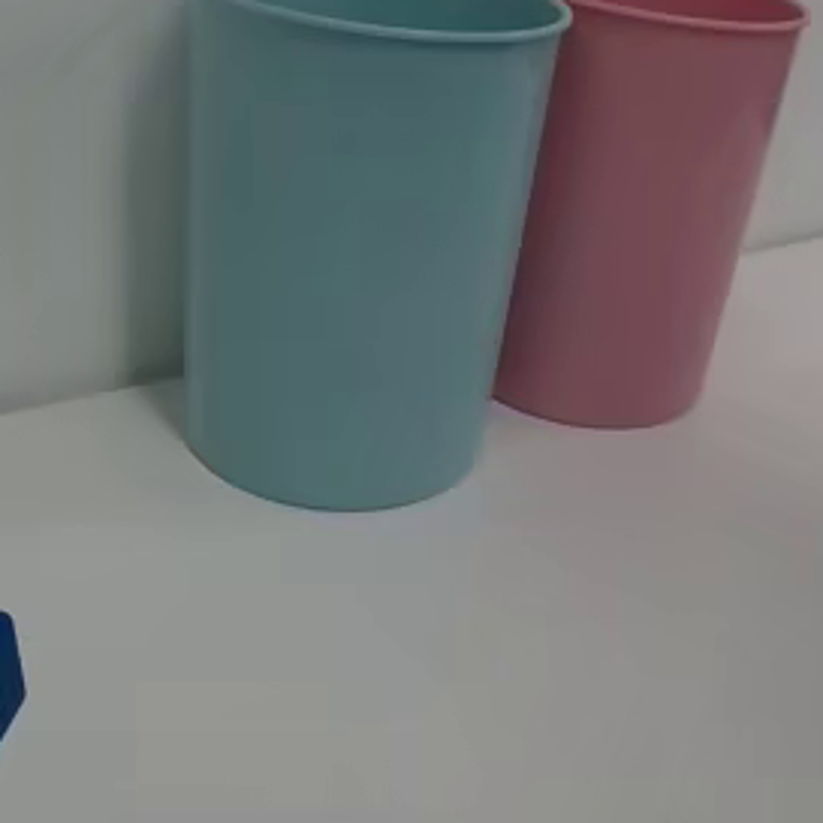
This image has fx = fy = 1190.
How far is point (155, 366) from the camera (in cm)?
62.4
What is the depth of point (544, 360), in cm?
62.5
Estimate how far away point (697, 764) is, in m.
0.431
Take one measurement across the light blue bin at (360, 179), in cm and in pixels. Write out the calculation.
True span: about 14.4 cm
Edges: (190, 207), (515, 256)
Apparent span = sqrt((515 - 190)^2 + (256 - 207)^2) = 329 px
